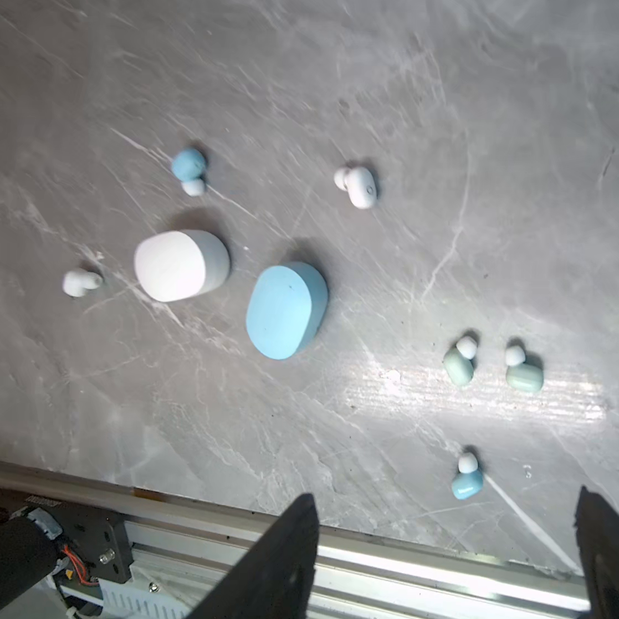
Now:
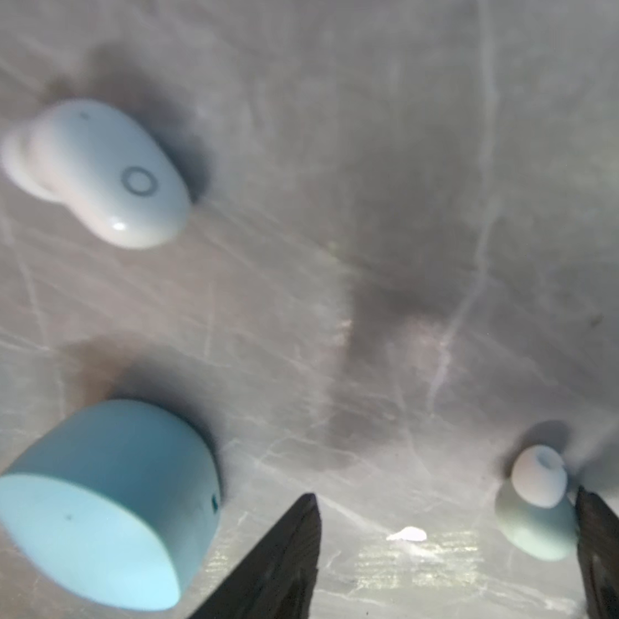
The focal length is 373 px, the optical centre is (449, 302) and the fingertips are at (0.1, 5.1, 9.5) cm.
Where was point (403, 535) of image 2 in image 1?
[390, 375]
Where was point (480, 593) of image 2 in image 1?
[414, 429]
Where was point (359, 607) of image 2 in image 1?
[348, 431]
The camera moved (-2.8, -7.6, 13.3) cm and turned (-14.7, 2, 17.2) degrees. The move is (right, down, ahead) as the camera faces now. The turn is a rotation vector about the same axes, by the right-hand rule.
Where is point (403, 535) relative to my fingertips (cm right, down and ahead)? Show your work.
In image 1: (390, 375)
Lens distortion: small
Corrected for the turn = (390, 375) rotated by (14.7, -2, -17.2) degrees = (388, 296)
Parallax in y = 296 - 535 = -239 px
Pixels from centre = 296 - 302 = -6 px
Depth = (focal length × move down - pixels from centre × move ahead) / parallax = (373 × (-7.6) - (-6) × 13.3) / (-239) = (-2834.8 - (-79.8)) / (-239) = -2755 / (-239) = 11.5 cm
Right of the camera ≈ -1.4 cm
Down from the camera ≈ 6.7 cm
From the fingertips = (right, down, depth) - fingertips = (-1.4, 6.7, 11.5) - (0.1, 5.1, 9.5) = (-1.5, 1.6, 2.0) cm
Is that point where the fingertips would close? no
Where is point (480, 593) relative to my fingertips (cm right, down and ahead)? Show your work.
In image 1: (414, 429)
Lens distortion: small
Corrected for the turn = (414, 429) rotated by (14.7, -2, -17.2) degrees = (427, 336)
Parallax in y = 336 - 593 = -257 px
Pixels from centre = 336 - 302 = 34 px
Depth = (focal length × move down - pixels from centre × move ahead) / parallax = (373 × (-7.6) - 34 × 13.3) / (-257) = (-2834.8 - 452.2) / (-257) = -3287 / (-257) = 12.8 cm
Right of the camera ≈ 1.1 cm
Down from the camera ≈ 9.4 cm
From the fingertips = (right, down, depth) - fingertips = (1.1, 9.4, 12.8) - (0.1, 5.1, 9.5) = (1.0, 4.3, 3.3) cm
Is that point where the fingertips would close? no
